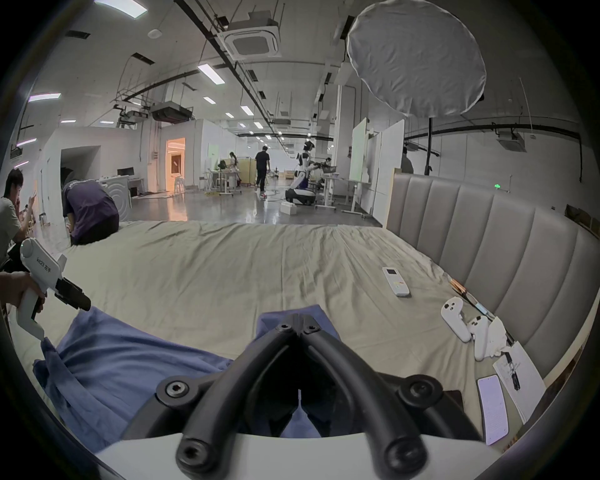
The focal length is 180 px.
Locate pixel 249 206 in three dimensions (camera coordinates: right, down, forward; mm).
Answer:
(-1145, -777, 3876)

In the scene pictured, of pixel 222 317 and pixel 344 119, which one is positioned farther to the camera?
pixel 344 119

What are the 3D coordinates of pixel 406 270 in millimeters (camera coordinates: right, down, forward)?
(375, 105, 549)

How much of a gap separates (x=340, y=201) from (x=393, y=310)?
187.10 inches

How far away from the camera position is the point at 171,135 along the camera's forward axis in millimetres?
5030

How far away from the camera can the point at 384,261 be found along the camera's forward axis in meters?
0.61

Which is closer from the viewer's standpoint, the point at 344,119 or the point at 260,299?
the point at 260,299

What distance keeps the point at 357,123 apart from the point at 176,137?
22.337ft

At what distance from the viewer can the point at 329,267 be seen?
555mm

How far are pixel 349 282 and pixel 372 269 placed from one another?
0.400ft

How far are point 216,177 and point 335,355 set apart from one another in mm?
6935

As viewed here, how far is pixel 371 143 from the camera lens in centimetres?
337.9

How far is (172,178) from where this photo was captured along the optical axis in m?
5.72

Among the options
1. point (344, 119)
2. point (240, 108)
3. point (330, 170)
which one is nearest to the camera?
point (330, 170)

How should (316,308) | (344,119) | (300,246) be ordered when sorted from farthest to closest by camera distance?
(344,119)
(300,246)
(316,308)

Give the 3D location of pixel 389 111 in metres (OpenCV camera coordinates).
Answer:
(3.332, -4.806, 4.941)

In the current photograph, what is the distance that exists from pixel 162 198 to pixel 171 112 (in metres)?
3.20

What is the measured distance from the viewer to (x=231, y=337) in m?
0.28

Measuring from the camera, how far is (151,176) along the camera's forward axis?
198.71 inches

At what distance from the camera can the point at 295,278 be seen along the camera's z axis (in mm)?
491

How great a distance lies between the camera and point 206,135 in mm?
5516

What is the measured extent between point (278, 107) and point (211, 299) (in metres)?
8.10

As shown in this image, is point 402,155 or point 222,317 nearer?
point 222,317
